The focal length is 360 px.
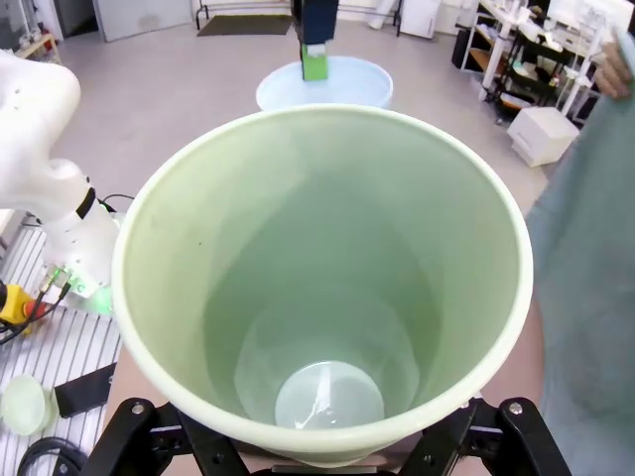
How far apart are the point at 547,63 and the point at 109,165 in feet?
10.001

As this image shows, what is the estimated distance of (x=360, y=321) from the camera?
0.165 m

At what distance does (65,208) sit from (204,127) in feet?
5.826

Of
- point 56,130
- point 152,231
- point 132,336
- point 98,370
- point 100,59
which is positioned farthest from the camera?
point 100,59

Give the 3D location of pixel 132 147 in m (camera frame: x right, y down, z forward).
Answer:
(-1.170, -0.613, 1.953)

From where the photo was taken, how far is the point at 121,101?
2267 mm

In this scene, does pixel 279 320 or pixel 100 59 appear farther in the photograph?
pixel 100 59

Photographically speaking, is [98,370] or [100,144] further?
[100,144]

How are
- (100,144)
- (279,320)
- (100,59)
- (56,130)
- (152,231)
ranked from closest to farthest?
(152,231)
(279,320)
(56,130)
(100,144)
(100,59)

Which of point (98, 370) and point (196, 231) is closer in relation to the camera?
point (196, 231)

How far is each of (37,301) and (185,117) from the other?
1.902 metres

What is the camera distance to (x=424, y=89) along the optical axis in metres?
2.476

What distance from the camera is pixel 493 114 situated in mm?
2374

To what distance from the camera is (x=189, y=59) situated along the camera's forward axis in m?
2.633

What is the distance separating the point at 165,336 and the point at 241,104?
2.395 metres

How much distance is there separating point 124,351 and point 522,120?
7.593 feet

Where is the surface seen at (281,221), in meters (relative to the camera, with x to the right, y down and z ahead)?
(-0.015, -0.009, 0.134)

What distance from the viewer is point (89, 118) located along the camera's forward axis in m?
2.151

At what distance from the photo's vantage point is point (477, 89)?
257.8cm

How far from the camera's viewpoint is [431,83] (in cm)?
255.2

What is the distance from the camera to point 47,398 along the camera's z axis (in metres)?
0.446

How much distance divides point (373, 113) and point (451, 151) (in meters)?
0.028

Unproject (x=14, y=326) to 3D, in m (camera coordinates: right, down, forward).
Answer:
(-0.595, 0.155, 0.500)
